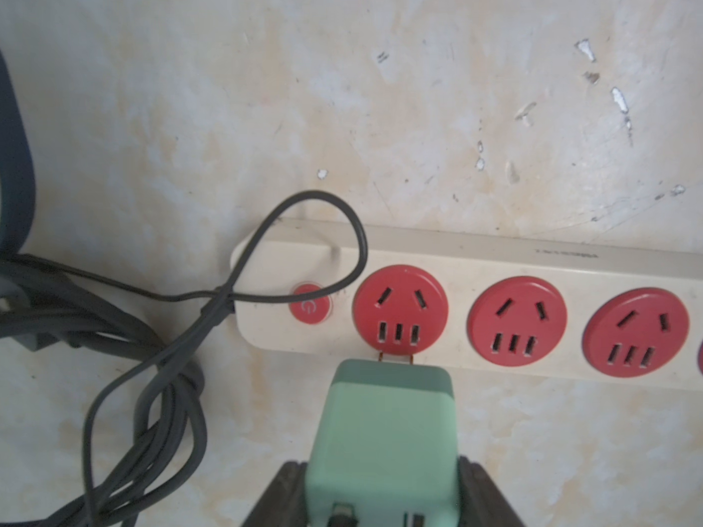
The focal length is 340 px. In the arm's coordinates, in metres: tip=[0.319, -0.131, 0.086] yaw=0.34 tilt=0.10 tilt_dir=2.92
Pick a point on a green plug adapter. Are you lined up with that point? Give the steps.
Green plug adapter: pixel (381, 468)
Where the gripper would land: (370, 469)
Error right in the image ≈ 0.003 m
Error up in the image ≈ 0.011 m
Image right, in the arm's axes = (cos(yaw), sin(yaw)) = (cos(0.34), sin(0.34)) = (0.943, 0.333)
Image up, in the arm's axes = (-sin(yaw), cos(yaw)) = (-0.333, 0.943)
Move = error right * image right + error up * image up = 0.003 * (0.943, 0.333) + 0.011 * (-0.333, 0.943) = (-0.001, 0.011) m
Goal = tip + move = (0.319, -0.131) + (-0.001, 0.011) = (0.318, -0.120) m
Distance to move = sqrt((-0.001)^2 + 0.011^2) = 0.011 m
Lined up (within 0.02 m)? 0.011 < 0.02, so yes
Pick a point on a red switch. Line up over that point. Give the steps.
Red switch: pixel (311, 311)
Where the gripper would land: (370, 469)
Error right in the image ≈ -0.028 m
Error up in the image ≈ 0.020 m
Image right, in the arm's axes = (cos(yaw), sin(yaw)) = (cos(0.34), sin(0.34)) = (0.943, 0.333)
Image up, in the arm's axes = (-sin(yaw), cos(yaw)) = (-0.333, 0.943)
Move = error right * image right + error up * image up = -0.028 * (0.943, 0.333) + 0.020 * (-0.333, 0.943) = (-0.033, 0.010) m
Goal = tip + move = (0.319, -0.131) + (-0.033, 0.010) = (0.286, -0.121) m
Distance to move = sqrt((-0.033)^2 + 0.010^2) = 0.034 m
Already lined up (within 0.02 m)? 0.034 >= 0.02, so no
